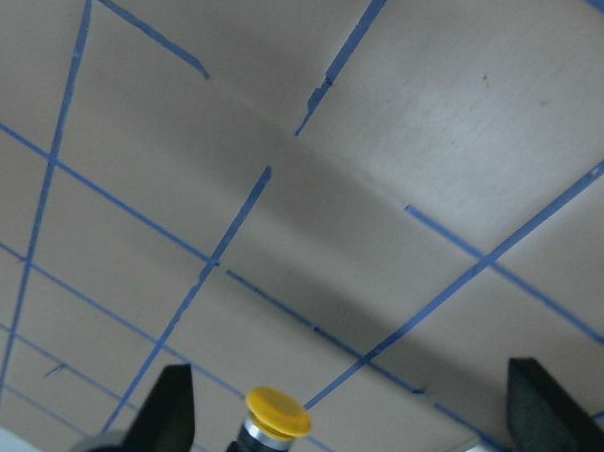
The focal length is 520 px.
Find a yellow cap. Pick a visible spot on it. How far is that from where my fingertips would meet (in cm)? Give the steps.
Where the fingertips would meet: at (346, 373), depth ≈ 16.0 cm
Yellow cap: at (280, 415), depth ≈ 37.7 cm
Forward = object depth - fingertip depth = 37.7 - 16.0 = 21.7 cm
Right of the fingertips ≈ -3.3 cm
Down from the fingertips ≈ 10.9 cm
Straight-line distance = √(forward² + right² + down²) = √(21.7² + (-3.3)² + 10.9²) = 24.5 cm
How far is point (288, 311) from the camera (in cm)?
67.9
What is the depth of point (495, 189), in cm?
49.1
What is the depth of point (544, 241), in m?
0.51
